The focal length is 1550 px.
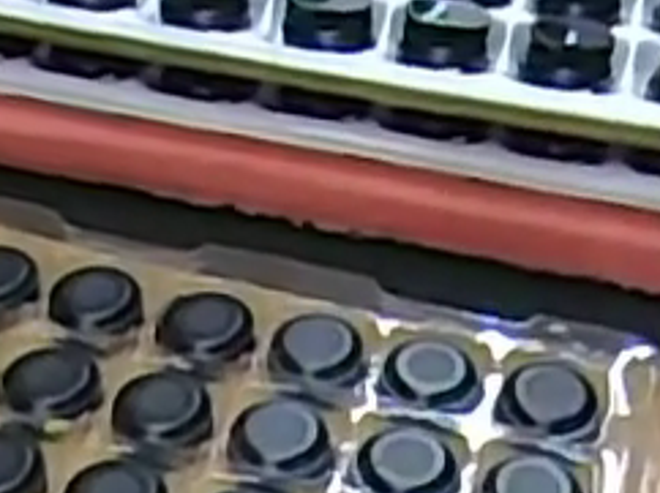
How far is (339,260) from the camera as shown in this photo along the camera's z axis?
513 mm

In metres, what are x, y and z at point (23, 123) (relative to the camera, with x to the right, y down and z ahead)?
(-0.109, -0.043, 0.548)

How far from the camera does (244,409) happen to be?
1.531ft

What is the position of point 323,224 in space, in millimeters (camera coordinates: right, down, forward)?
(-2, -8, 544)

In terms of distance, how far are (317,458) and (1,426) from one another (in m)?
0.09

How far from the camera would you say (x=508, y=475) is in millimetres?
444

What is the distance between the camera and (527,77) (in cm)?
50.3

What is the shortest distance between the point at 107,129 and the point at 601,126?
0.17 m

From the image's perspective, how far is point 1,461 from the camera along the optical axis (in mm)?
439

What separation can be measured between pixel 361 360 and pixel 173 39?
127mm

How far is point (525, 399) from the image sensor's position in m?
0.47

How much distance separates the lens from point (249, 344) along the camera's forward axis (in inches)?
19.12

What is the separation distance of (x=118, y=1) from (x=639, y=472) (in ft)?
0.77

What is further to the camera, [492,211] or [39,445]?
[492,211]

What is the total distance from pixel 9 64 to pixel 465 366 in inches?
7.67

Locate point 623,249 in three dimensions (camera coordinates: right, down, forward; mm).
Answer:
(98, 1, 523)

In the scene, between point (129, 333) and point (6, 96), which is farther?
point (6, 96)

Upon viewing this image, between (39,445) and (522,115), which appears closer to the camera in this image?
(39,445)

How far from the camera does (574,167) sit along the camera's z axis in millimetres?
512

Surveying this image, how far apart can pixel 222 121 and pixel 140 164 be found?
0.115ft

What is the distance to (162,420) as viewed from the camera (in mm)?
454
